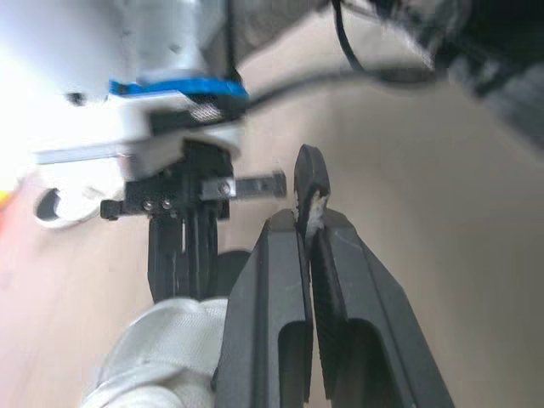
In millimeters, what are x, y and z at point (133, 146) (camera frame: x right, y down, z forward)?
(-49, -20, 116)

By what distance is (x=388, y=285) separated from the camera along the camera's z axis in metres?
0.066

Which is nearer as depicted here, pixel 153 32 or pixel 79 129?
pixel 79 129

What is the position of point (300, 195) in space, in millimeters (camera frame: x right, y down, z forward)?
(7, -2, 83)

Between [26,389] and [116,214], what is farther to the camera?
[26,389]

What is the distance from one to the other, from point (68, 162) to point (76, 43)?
0.070 meters

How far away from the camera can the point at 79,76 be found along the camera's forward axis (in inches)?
5.98

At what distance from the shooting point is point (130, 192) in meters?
0.172

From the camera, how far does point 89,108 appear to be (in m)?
0.115

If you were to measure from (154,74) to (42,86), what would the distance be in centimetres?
5.2

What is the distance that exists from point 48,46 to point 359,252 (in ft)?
0.507

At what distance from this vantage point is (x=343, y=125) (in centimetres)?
26.3

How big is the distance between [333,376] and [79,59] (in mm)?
167

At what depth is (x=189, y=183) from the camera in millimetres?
172

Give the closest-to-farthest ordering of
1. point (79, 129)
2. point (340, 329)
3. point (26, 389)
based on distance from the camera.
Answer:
point (340, 329) < point (79, 129) < point (26, 389)

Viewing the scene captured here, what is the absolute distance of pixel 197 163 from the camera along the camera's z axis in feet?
0.577

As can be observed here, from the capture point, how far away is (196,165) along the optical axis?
175 millimetres

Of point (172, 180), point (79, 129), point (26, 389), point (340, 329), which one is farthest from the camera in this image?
point (26, 389)

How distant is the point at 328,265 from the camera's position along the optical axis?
2.71 inches

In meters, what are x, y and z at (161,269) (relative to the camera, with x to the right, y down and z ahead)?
(-0.062, 0.036, 0.186)

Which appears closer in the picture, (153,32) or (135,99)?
(135,99)

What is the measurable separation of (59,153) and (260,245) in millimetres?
87

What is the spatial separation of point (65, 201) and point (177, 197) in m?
0.295
